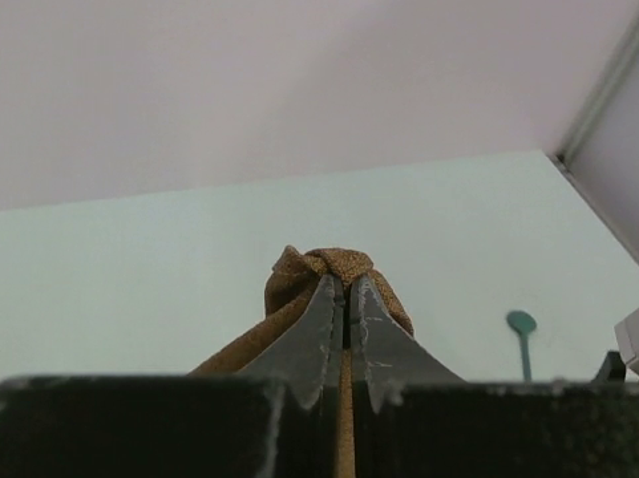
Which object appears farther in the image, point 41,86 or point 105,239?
point 105,239

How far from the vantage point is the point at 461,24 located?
0.753 metres

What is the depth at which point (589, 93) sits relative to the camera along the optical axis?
37.20 inches

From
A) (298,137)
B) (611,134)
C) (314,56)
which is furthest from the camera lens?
(611,134)

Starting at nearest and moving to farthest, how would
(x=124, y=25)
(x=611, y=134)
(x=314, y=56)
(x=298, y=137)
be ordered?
(x=124, y=25), (x=314, y=56), (x=298, y=137), (x=611, y=134)

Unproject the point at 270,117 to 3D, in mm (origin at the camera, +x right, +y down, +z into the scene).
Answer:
(-75, -186, 788)

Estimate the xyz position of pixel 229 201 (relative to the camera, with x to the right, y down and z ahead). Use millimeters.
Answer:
(-142, -61, 822)

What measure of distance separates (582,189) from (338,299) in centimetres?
102.1

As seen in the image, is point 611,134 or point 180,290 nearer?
point 180,290

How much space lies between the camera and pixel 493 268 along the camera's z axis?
800mm

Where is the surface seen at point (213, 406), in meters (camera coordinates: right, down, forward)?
(-0.007, 0.011, 0.034)

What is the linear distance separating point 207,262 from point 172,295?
7.1 cm

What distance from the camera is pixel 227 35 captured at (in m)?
0.669

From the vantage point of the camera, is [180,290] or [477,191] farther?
[477,191]

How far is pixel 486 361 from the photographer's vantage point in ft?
2.273

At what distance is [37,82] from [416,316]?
0.576 metres

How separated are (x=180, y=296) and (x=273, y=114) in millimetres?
300

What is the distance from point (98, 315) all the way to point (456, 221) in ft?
1.825

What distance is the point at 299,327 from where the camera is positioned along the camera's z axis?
104mm

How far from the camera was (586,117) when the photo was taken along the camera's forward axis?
38.47 inches

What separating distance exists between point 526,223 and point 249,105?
19.98 inches

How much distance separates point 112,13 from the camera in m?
0.612

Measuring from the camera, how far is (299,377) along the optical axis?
0.079 m
